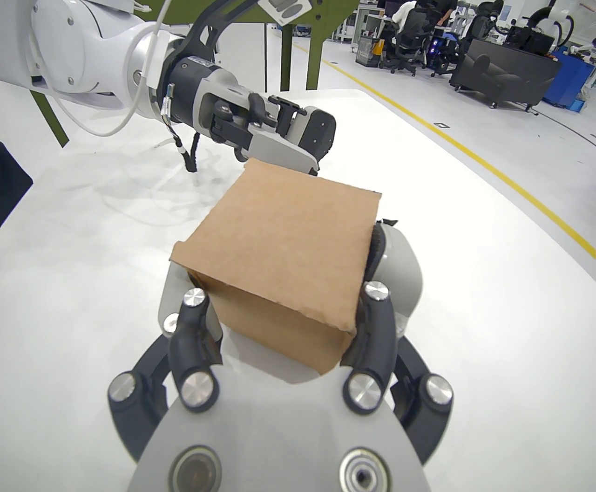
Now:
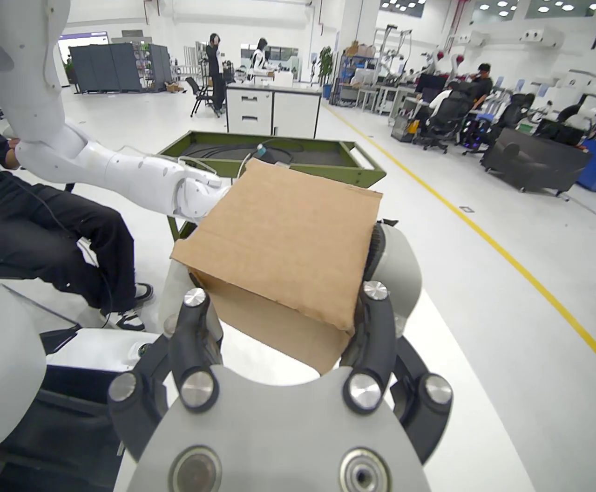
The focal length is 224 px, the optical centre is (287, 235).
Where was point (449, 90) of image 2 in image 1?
[413, 2]
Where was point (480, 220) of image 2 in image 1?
[456, 134]
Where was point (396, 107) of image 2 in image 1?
[358, 30]
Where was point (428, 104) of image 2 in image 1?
[393, 19]
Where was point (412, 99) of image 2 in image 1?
[375, 16]
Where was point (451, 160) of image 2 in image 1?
[420, 81]
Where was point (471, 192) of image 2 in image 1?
[444, 110]
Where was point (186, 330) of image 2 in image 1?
on the gripper
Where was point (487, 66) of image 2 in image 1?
out of view
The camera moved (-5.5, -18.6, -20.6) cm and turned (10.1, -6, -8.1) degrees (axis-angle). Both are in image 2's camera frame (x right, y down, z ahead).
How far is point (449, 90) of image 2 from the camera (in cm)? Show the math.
In image 1: (413, 2)
Lens distortion: too large to triangulate
Depth by eye ≈ 331.3 cm
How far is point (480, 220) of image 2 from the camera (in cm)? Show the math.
In image 1: (456, 134)
Lens distortion: too large to triangulate
Depth by eye ≈ 203.0 cm
